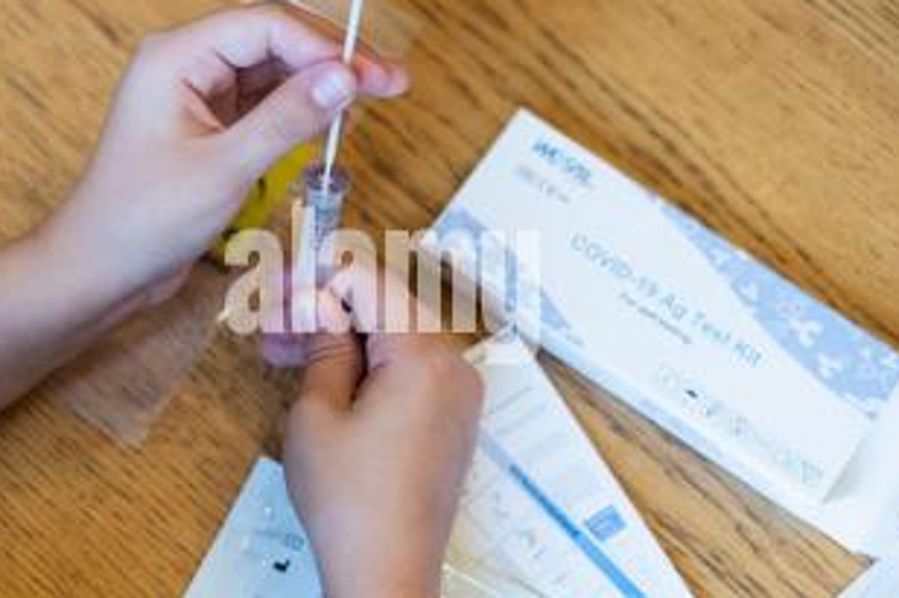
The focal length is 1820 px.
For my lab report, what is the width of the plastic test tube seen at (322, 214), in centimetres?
roughly 1.1 centimetres
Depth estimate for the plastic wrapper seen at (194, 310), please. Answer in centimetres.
roughly 58.1 centimetres
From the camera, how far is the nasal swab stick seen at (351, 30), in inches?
roughly 21.1 inches
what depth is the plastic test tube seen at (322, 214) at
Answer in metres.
roughly 0.573 metres
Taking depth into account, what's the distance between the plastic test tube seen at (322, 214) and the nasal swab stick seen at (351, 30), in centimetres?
roughly 6.5 centimetres
